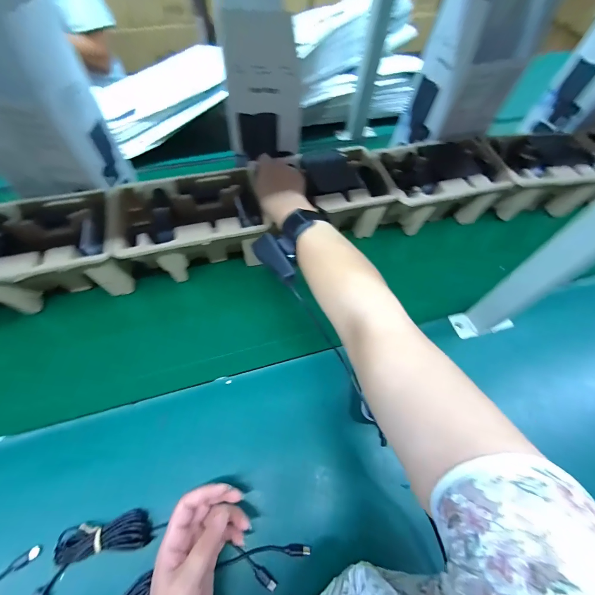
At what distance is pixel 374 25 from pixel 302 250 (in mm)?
521

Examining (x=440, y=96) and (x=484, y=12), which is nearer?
(x=484, y=12)

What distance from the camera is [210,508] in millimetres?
319

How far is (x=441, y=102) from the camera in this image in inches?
20.88

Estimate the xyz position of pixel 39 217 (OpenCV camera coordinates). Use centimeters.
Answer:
(-38.8, -12.1, 43.8)

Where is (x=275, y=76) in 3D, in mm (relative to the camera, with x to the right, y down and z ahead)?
(-33, -327, 430)

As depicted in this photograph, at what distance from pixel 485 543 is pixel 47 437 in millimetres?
474

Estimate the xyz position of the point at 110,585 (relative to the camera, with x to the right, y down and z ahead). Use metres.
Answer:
(-0.204, 0.315, 0.317)

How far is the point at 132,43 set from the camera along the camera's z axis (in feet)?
4.10

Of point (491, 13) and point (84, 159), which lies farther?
point (491, 13)

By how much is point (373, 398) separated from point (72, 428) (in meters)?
0.40

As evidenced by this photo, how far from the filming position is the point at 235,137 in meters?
0.49

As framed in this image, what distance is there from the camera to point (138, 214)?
1.559 ft

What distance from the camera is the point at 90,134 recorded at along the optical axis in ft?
1.47

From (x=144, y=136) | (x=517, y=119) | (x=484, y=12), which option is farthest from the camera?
(x=517, y=119)

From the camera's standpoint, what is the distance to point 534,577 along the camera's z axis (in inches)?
4.92

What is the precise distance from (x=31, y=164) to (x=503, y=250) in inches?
31.24

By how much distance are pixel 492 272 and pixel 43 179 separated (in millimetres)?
750

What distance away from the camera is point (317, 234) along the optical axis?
33.5 centimetres

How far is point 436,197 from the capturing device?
1.624 ft

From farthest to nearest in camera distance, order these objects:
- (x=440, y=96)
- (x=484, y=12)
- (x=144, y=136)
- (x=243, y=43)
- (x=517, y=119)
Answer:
(x=517, y=119), (x=144, y=136), (x=440, y=96), (x=484, y=12), (x=243, y=43)

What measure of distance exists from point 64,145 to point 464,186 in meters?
0.63

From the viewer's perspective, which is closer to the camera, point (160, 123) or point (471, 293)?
point (471, 293)
